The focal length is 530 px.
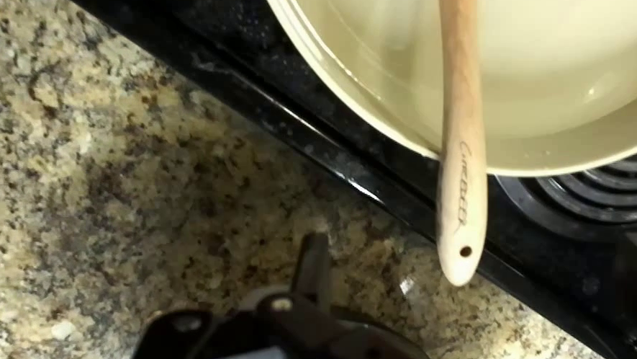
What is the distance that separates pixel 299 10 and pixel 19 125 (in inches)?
8.14

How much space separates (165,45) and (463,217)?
0.163 m

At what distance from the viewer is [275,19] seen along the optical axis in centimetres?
27.7

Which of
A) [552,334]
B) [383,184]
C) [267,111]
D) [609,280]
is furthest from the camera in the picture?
[552,334]

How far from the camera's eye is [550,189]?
31.8 centimetres

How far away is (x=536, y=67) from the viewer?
282 mm

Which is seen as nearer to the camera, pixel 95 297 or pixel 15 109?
pixel 15 109

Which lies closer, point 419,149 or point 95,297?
point 419,149

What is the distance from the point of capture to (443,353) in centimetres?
43.7

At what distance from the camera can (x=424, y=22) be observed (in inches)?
10.55

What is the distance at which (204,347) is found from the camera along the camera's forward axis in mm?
103

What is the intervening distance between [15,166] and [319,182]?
18.5 cm

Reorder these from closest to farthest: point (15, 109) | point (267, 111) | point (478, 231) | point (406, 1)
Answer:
point (478, 231) < point (406, 1) < point (267, 111) < point (15, 109)

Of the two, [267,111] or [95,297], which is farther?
[95,297]

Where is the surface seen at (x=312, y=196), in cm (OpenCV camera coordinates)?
(-0.4, 1.2, 37.2)

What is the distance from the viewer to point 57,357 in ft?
1.293

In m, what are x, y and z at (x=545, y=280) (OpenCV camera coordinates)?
(0.160, 0.071, 0.355)

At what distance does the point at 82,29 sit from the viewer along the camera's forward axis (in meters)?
0.319

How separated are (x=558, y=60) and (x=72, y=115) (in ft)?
0.931

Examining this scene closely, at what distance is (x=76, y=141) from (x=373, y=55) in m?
0.194

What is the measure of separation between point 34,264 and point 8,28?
0.488 ft

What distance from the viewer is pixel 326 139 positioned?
0.967ft

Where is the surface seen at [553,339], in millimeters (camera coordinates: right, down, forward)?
(211, 144, 449)
